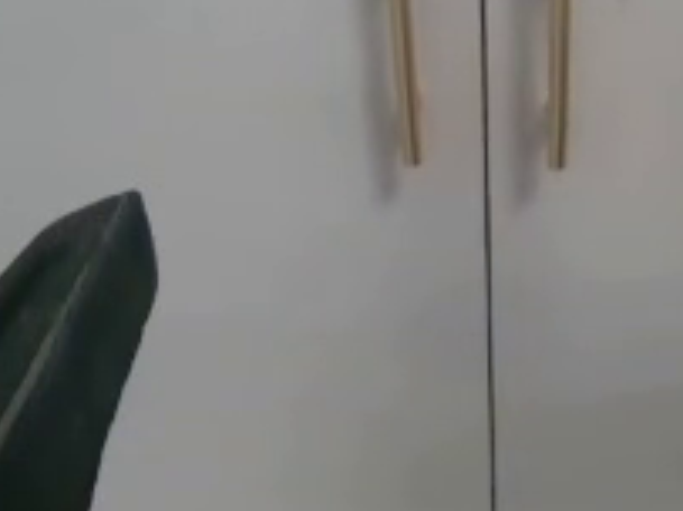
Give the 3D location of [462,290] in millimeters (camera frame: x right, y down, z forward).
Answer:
(82, 22, 710)

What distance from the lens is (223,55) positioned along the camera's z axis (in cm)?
61.9

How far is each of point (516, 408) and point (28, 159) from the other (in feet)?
1.191

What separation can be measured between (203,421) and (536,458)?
24.8 centimetres

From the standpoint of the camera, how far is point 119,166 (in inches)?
26.82

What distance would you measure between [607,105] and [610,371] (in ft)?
0.713

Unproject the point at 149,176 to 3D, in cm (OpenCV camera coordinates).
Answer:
(-11.0, -4.8, 68.1)

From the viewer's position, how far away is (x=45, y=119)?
66.5cm

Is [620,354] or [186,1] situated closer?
[186,1]

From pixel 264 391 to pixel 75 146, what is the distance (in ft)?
0.741

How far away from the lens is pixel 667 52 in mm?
575

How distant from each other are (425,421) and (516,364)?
0.295 ft

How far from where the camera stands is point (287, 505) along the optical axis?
2.893ft

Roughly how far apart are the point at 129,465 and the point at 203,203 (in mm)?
270

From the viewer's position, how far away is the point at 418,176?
65.4 centimetres

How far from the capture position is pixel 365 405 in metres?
0.792

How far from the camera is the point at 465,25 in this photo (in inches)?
22.97

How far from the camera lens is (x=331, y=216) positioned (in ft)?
2.245

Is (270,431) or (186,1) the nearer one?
(186,1)

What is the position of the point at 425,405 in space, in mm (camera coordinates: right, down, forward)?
(64, 106, 784)

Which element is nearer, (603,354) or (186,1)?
(186,1)
